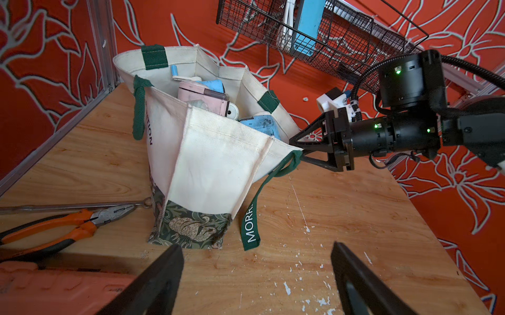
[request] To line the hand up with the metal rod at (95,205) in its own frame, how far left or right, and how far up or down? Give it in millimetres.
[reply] Aligning the claw with the metal rod at (95,205) in the gripper frame takes 269mm to the left and 120mm down.
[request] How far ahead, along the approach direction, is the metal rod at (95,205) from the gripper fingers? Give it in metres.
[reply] In the pointing direction, the distance still to close between the jaws and the metal rod at (95,205) is 0.166m.
